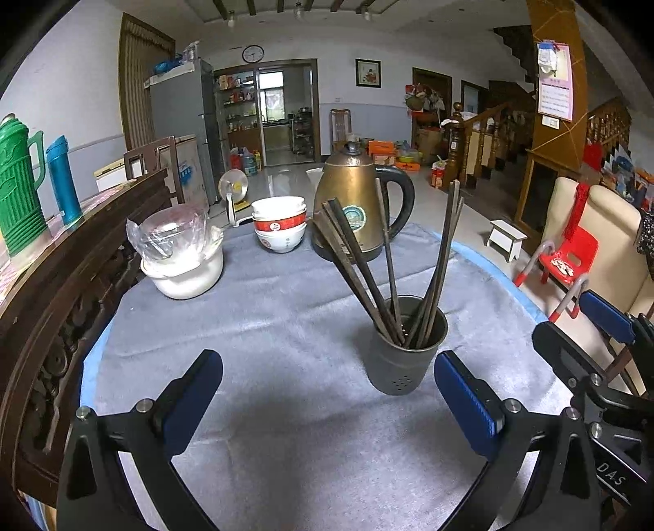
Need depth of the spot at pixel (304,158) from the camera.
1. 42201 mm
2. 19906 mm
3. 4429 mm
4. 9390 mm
3
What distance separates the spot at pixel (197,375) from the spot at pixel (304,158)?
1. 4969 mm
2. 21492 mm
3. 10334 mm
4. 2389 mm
1
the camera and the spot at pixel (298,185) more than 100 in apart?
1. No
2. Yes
2
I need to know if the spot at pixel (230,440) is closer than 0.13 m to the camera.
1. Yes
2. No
2
